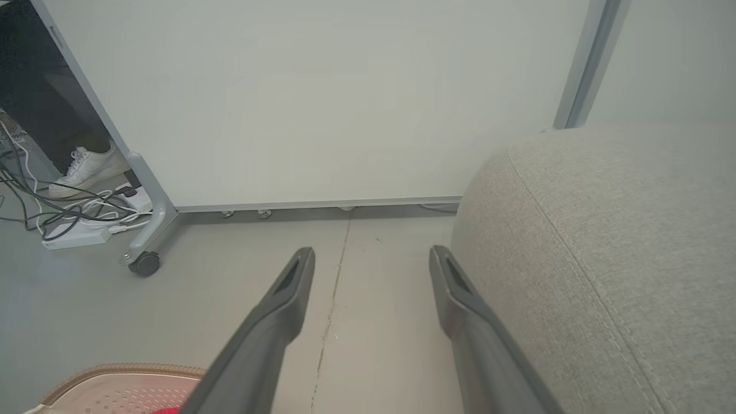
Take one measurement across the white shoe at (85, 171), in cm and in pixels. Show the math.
Real size ≈ 13.9 cm
Opposite edges: (75, 150), (92, 186)
Apparent size = √((92 − 75)² + (186 − 150)²) = 40 px
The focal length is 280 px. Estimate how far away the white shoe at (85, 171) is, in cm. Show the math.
Distance = focal length × real size / apparent size = 280 × 13.9 / 40 = 97.3 cm
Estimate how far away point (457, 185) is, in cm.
65.8
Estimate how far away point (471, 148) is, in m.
0.600
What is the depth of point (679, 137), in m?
0.256
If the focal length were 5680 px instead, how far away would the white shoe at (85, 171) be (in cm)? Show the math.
Distance = focal length × real size / apparent size = 5680 × 13.9 / 40 = 1973.8 cm
